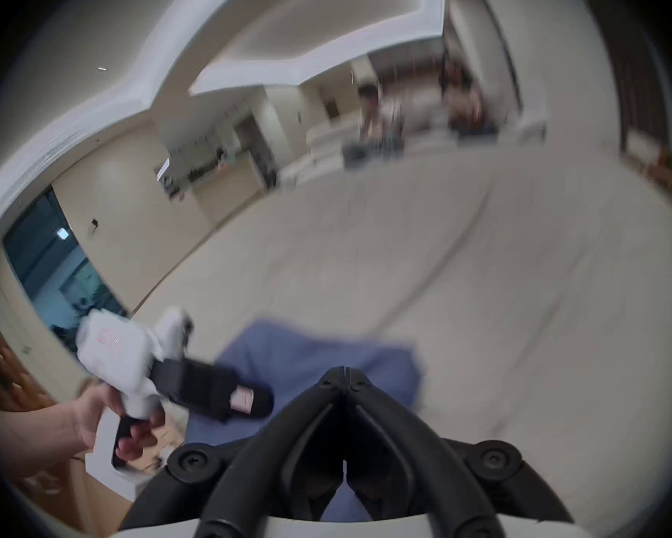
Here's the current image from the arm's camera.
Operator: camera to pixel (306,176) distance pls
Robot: The camera is 2.234 meters from pixel (306,176).
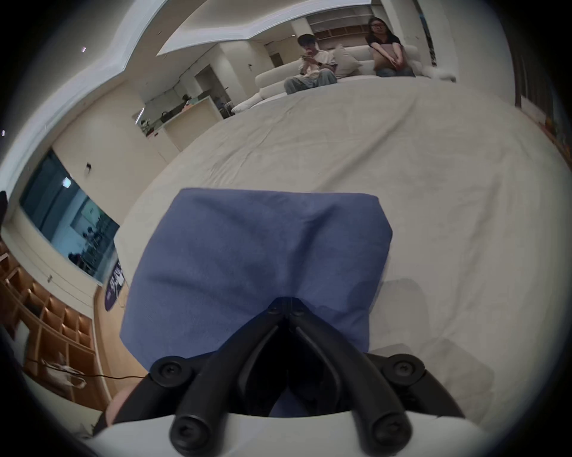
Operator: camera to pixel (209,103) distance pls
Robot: The camera is 3.302 meters from pixel (209,103).
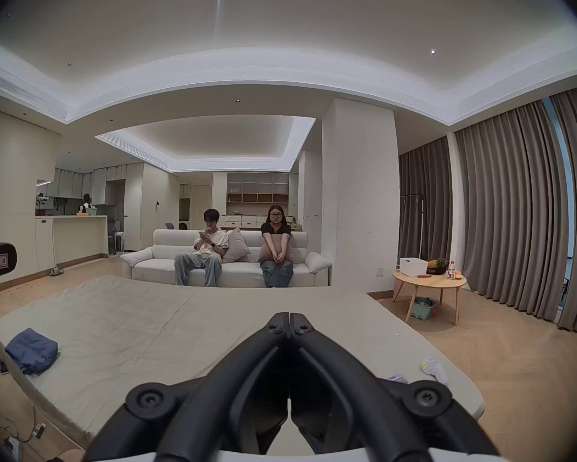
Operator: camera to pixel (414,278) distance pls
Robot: The camera is 1.625 meters from pixel (414,278).
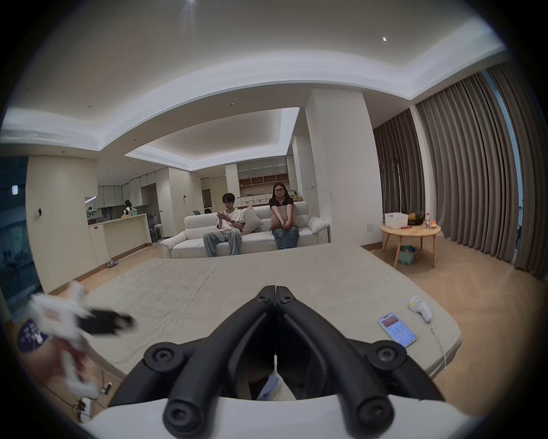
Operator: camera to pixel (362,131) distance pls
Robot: The camera is 1.806 meters from pixel (362,131).
